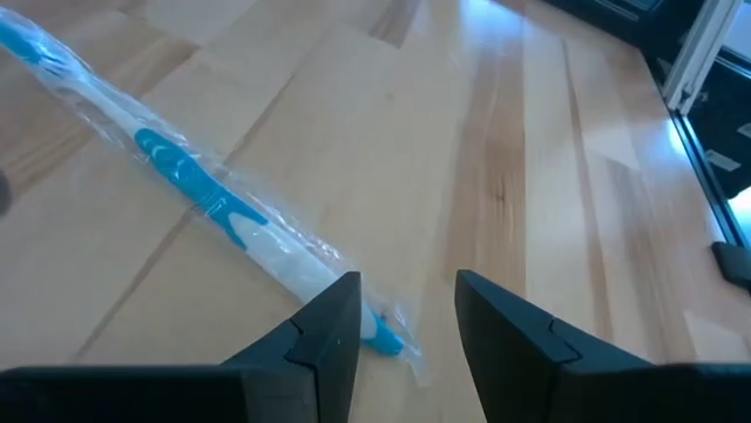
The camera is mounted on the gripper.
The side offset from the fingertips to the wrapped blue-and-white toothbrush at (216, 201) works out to 0.065 m left.
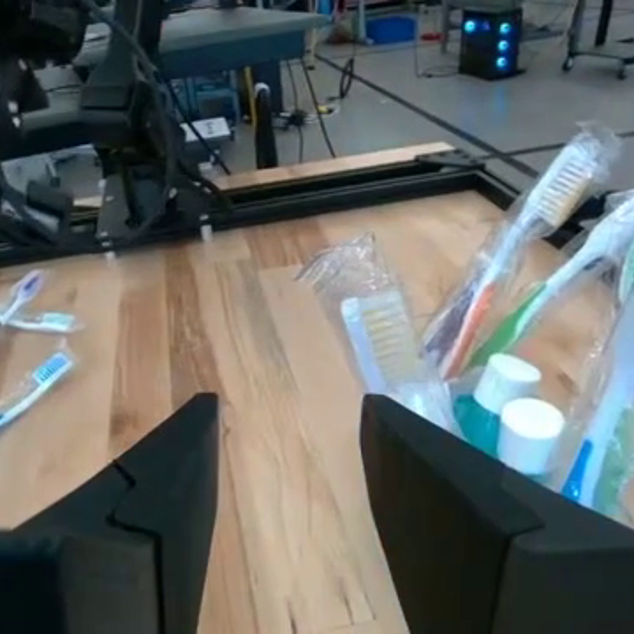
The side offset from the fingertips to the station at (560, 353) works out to 0.217 m right.
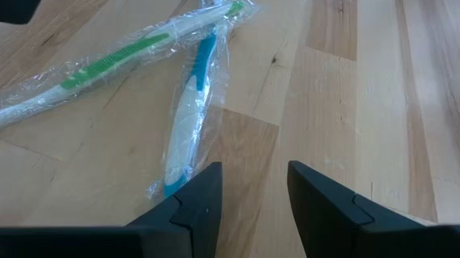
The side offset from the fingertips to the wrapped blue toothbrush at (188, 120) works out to 0.033 m left.
